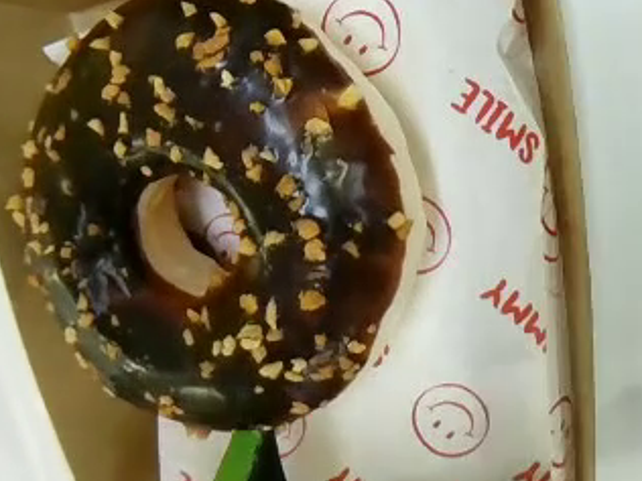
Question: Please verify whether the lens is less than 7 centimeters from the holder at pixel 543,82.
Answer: nope

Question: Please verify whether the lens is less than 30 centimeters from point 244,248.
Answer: yep

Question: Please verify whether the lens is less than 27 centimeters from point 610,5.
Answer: yep

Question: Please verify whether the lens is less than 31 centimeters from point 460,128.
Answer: yep

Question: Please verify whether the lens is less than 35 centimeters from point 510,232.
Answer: yep

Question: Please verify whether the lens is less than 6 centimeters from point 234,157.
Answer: nope

